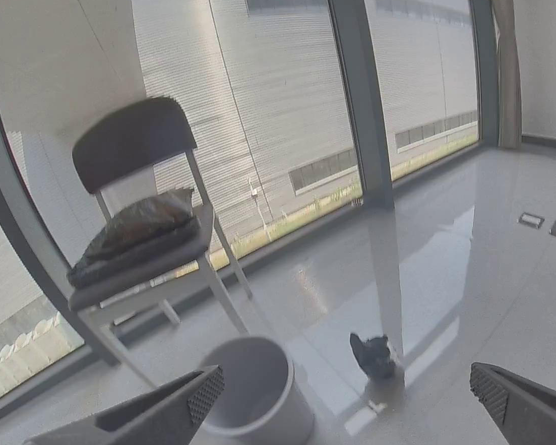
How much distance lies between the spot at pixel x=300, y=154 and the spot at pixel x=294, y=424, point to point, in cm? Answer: Roughly 104.8 cm.
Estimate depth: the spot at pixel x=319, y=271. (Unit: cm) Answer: Its depth is about 104.8 cm.
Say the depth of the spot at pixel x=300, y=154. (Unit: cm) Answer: 120.0 cm, roughly.
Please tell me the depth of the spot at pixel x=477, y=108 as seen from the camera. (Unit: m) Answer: I'd estimate 1.644 m.
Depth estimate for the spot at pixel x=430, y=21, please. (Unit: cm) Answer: Around 126.1 cm.
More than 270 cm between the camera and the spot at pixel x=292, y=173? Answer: No.
